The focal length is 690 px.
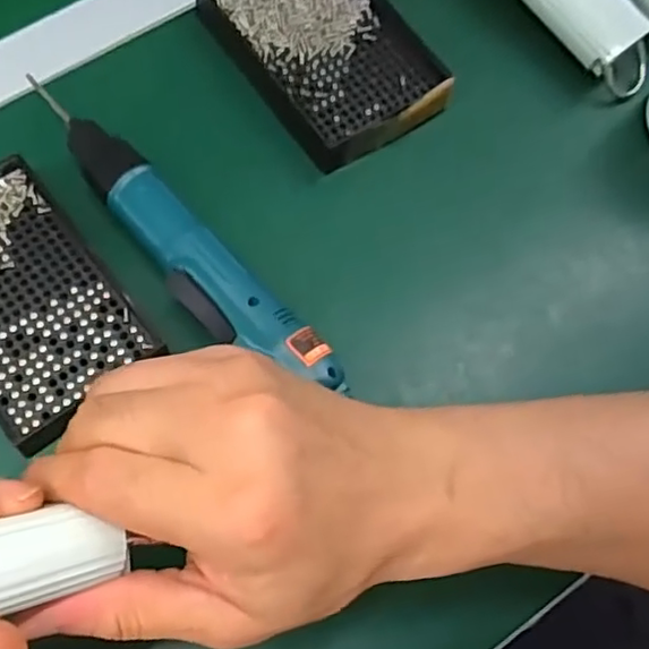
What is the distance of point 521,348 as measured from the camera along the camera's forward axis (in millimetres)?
384

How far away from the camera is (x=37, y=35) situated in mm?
424

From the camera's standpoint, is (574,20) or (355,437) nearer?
(355,437)

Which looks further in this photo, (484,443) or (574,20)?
(574,20)

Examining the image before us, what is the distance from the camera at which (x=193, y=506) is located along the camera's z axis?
0.588ft

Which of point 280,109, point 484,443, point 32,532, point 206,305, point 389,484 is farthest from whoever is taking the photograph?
point 280,109

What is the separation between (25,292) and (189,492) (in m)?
0.212

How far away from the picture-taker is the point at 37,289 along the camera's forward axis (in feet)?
1.145

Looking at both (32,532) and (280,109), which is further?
(280,109)

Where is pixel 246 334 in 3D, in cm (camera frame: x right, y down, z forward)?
(-3.8, 0.7, 32.6)

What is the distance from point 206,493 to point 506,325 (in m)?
0.253

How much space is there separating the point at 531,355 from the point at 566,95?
181mm

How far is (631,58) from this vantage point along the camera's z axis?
46.6 centimetres

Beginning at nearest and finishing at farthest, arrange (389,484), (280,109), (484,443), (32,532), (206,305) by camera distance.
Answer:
(32,532), (389,484), (484,443), (206,305), (280,109)

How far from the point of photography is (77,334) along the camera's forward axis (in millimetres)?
341

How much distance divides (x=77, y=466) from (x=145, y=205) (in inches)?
7.66

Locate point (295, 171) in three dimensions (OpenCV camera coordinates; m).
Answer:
(-0.020, -0.085, 0.416)

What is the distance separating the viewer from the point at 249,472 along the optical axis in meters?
0.182

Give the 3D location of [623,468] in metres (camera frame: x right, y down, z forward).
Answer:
(0.109, 0.056, 0.262)

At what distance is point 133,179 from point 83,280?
0.189 ft

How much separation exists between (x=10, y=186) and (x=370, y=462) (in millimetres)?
259

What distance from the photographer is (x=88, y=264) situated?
357 millimetres

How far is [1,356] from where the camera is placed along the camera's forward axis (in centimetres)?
33.0
